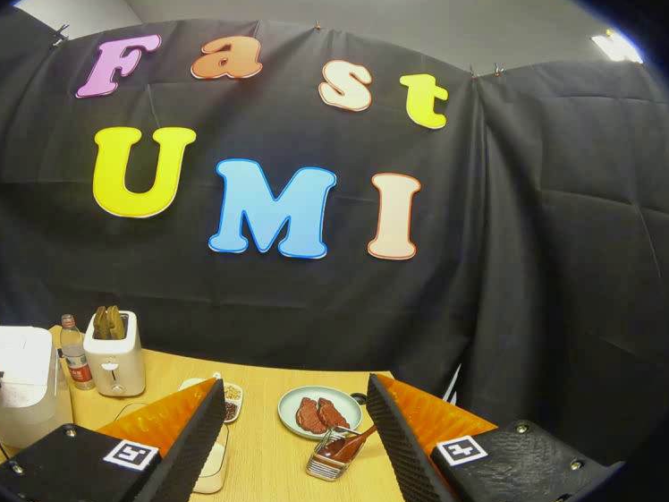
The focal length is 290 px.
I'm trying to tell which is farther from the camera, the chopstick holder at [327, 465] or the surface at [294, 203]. The surface at [294, 203]
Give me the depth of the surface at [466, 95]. Approx. 101.3 centimeters
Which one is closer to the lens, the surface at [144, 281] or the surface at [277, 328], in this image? The surface at [144, 281]
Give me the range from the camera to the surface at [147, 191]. Approx. 66.6 centimeters
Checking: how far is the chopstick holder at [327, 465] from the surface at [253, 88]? Approx. 107.9 centimeters
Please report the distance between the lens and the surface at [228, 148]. Approx. 73.7 centimeters
